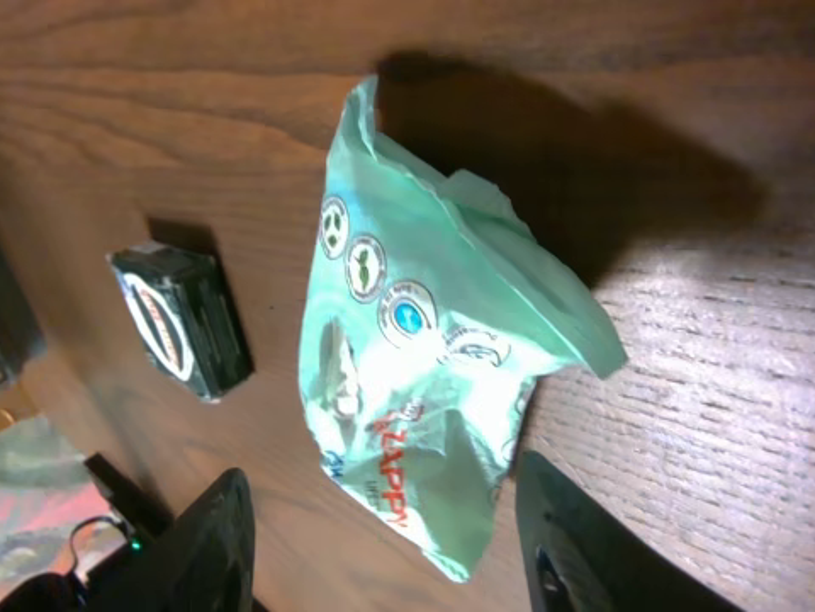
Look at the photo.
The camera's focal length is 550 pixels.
Query: Suppose the picture is shown in a mirror. Does the dark green packet at x=172, y=281 then appear on the right?
a) yes
b) no
Result: a) yes
Query: With the camera turned upside down around its lens axis, which side of the dark green packet at x=172, y=281 would the mint-green snack packet at x=450, y=313 be on, left or right?
a) left
b) right
Result: a) left
